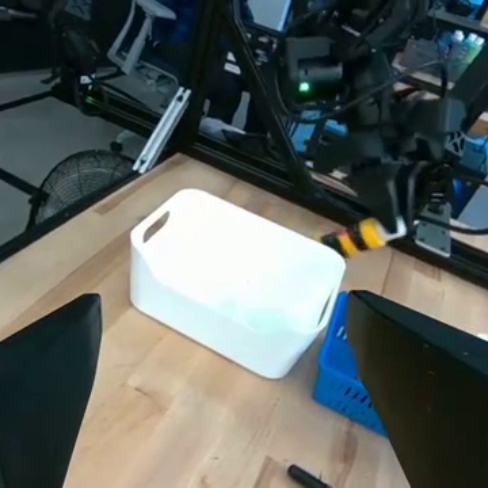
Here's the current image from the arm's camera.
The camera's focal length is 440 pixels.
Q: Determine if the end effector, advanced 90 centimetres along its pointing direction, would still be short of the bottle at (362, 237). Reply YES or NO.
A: NO.
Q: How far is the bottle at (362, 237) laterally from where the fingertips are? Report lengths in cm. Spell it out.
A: Right: eighteen centimetres.
